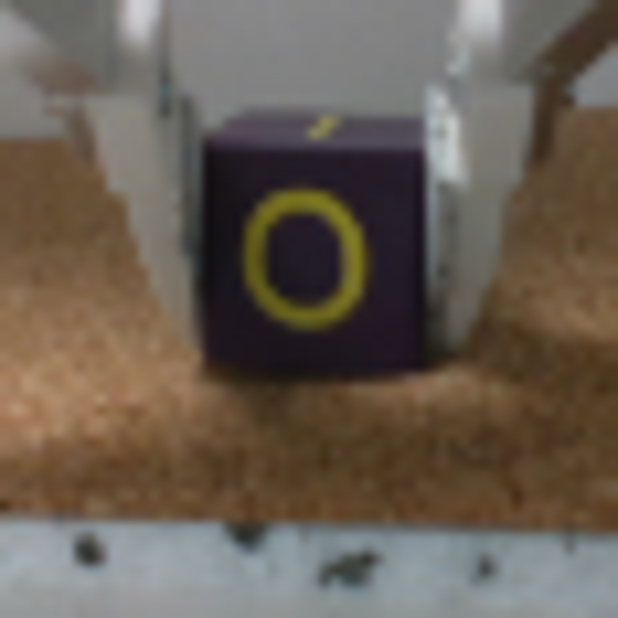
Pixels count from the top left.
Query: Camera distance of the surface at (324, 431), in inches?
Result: About 6.2 inches from the camera.
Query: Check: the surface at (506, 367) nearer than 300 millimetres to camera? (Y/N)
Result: Y
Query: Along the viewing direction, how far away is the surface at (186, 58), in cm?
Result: That's 45.2 centimetres.
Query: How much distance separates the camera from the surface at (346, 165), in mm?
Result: Looks like 177 millimetres.
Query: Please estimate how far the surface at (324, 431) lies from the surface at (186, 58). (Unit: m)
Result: Around 0.321 metres, point to point.
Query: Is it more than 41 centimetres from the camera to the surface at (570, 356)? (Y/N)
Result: N
